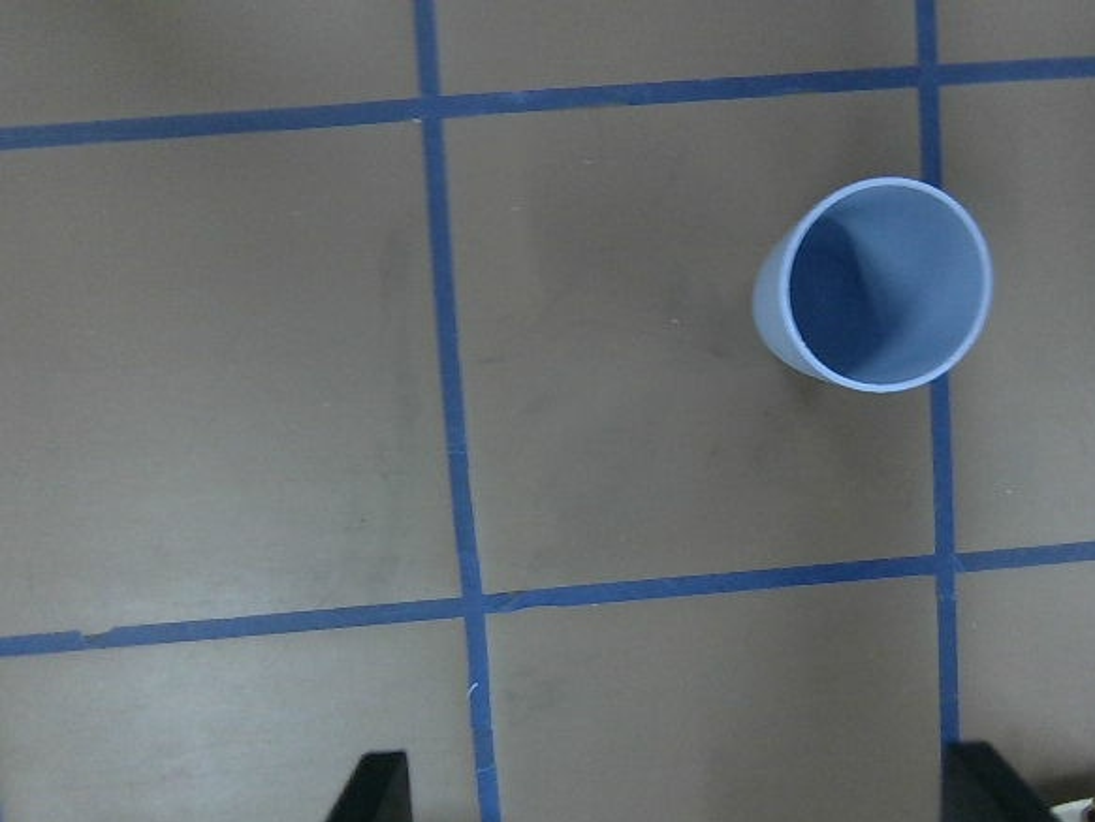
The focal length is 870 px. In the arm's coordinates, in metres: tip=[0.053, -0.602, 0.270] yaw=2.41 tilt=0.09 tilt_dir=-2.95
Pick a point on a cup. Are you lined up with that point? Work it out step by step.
Cup: at (872, 296)
Where the gripper would land: (607, 553)
Error right in the picture ≈ 0.125 m
Error up in the picture ≈ 0.119 m
Picture right, in the arm's axes = (cos(yaw), sin(yaw)) = (cos(2.41), sin(2.41)) = (-0.744, 0.668)
Picture up, in the arm's axes = (-sin(yaw), cos(yaw)) = (-0.668, -0.744)
Move = error right × picture right + error up × picture up = 0.125 × (-0.744, 0.668) + 0.119 × (-0.668, -0.744) = (-0.172, -0.005) m
New position = tip + move = (0.053, -0.602) + (-0.172, -0.005) = (-0.119, -0.607) m
Length of the move = √((-0.172)² + (-0.005)²) = 0.172 m
Lined up (within 0.02 m)? 0.172 ≥ 0.02, so no
